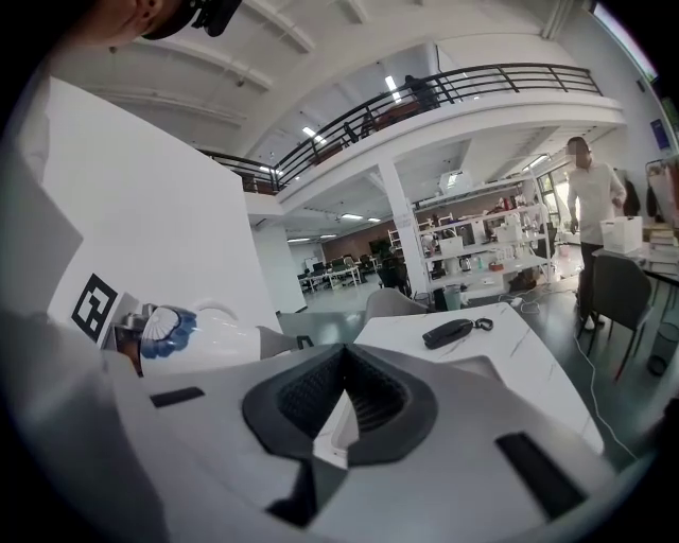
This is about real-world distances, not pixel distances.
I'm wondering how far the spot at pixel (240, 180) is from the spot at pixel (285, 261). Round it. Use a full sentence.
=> The distance separating the spot at pixel (285, 261) and the spot at pixel (240, 180) is roughly 12 feet.
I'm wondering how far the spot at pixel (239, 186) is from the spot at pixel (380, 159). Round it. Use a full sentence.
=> The distance separating the spot at pixel (380, 159) and the spot at pixel (239, 186) is roughly 7 feet.
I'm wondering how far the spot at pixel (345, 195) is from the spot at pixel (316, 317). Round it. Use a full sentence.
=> The distance separating the spot at pixel (316, 317) and the spot at pixel (345, 195) is roughly 10 feet.
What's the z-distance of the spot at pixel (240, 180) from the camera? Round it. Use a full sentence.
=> The distance between the lens and the spot at pixel (240, 180) is 4 feet.
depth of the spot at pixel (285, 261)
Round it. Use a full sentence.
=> In camera coordinates, the spot at pixel (285, 261) has a depth of 15 feet.
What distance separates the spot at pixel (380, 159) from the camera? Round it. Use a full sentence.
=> Seen from the camera, the spot at pixel (380, 159) lies at a depth of 7 feet.
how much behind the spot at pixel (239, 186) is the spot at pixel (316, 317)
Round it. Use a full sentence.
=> The offset in depth of the spot at pixel (316, 317) relative to the spot at pixel (239, 186) is 8 feet.
